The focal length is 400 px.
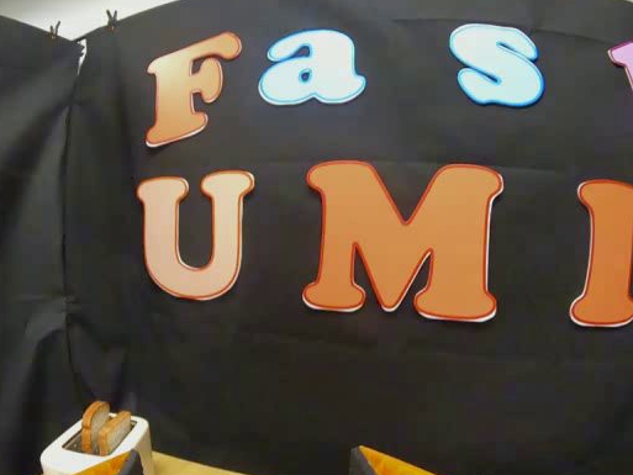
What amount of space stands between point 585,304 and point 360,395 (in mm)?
482

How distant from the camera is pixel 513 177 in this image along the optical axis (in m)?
0.682

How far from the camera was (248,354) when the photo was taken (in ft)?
2.616

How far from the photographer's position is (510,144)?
0.688 meters

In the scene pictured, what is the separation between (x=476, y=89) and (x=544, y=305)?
482 millimetres

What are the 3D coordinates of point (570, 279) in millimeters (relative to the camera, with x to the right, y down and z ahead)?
(473, 67, 637)

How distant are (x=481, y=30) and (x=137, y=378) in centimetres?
125.5

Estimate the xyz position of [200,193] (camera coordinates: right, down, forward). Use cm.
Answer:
(-25.0, -11.6, 85.9)

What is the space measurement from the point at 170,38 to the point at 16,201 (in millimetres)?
640

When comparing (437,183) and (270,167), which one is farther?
(270,167)

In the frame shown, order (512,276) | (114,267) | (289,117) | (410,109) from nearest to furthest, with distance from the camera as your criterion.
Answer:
(512,276), (410,109), (289,117), (114,267)

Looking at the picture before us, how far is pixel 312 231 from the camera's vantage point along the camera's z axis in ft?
2.557

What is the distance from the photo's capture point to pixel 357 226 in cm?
75.1

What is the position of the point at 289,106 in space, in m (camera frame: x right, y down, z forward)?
(-0.048, -0.320, 0.818)

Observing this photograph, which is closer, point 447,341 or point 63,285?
point 447,341

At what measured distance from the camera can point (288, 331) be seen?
77.8 cm

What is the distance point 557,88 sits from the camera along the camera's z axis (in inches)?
26.25

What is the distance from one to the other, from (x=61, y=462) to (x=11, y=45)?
1166 mm

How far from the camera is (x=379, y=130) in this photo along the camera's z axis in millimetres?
760

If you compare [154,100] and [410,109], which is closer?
[410,109]

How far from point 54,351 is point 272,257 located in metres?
0.617

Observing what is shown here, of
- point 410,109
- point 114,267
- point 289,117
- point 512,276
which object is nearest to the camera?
point 512,276

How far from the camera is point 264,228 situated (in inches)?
31.78
